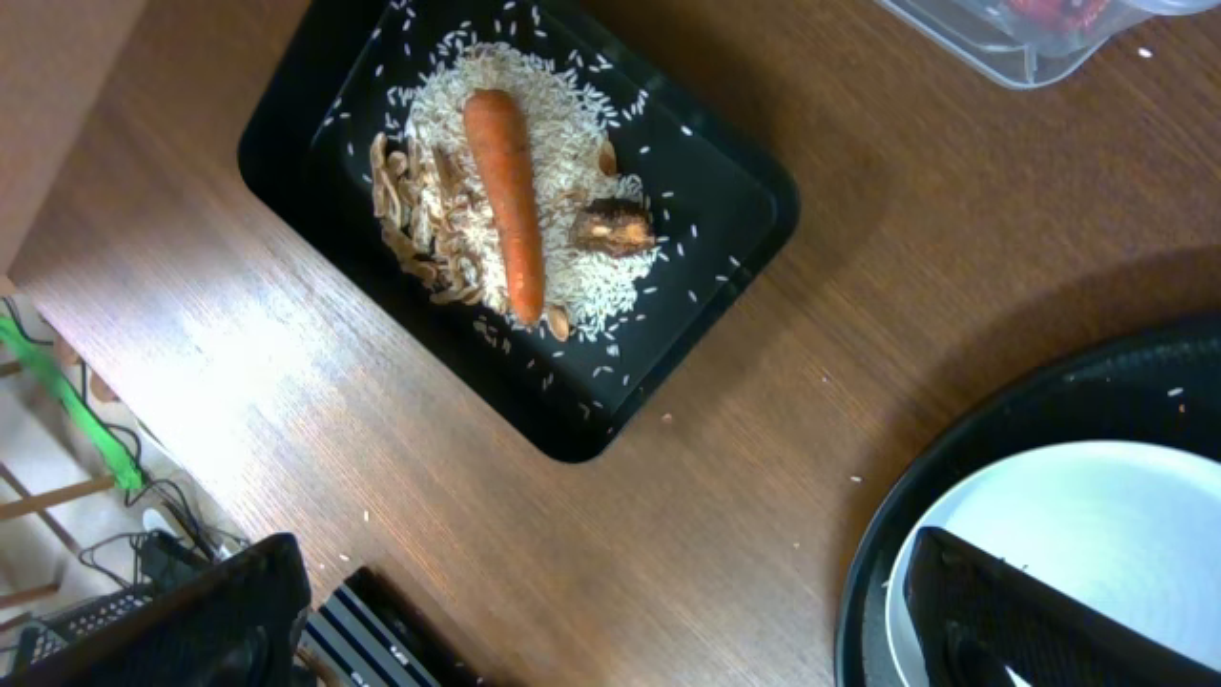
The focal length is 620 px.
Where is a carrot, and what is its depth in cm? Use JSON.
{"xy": [493, 121], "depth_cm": 31.8}
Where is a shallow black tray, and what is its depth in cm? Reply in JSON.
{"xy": [325, 111], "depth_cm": 37.2}
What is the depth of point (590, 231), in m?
0.322
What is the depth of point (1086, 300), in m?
0.293
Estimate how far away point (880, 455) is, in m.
0.329
